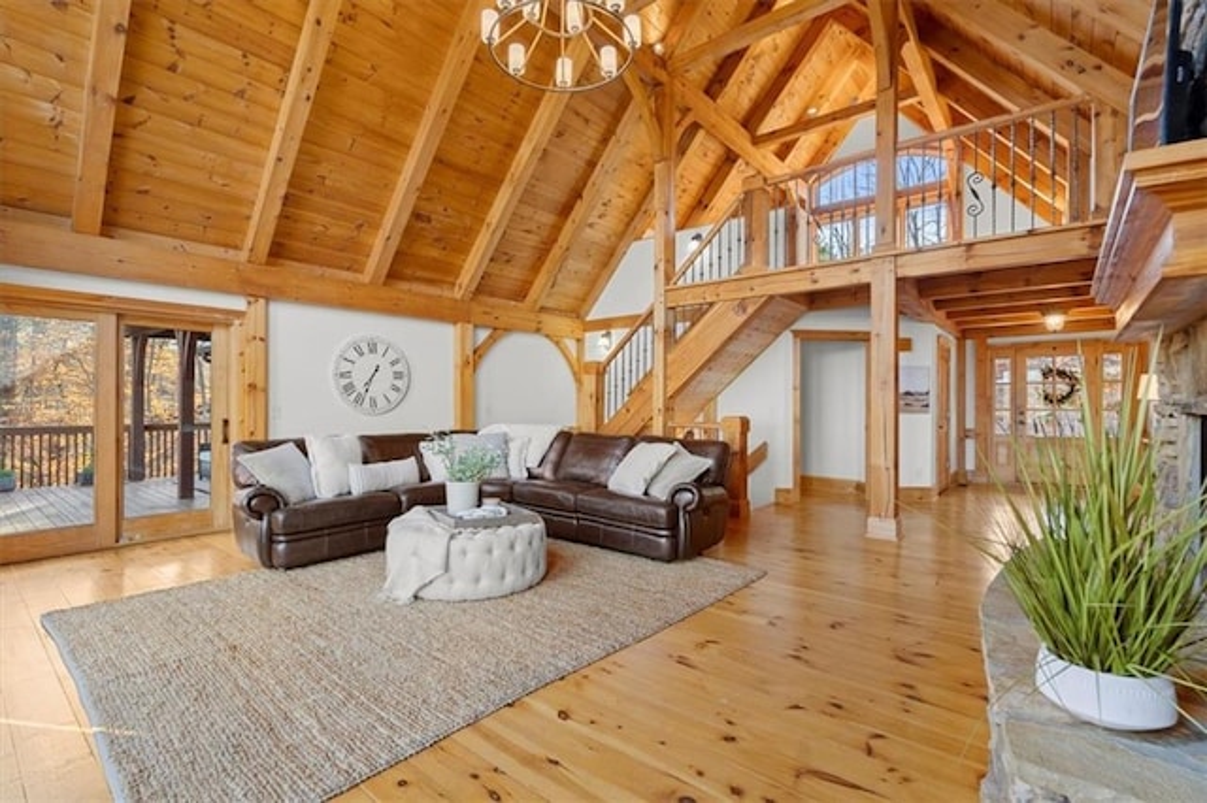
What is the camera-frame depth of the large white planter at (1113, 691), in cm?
129.0
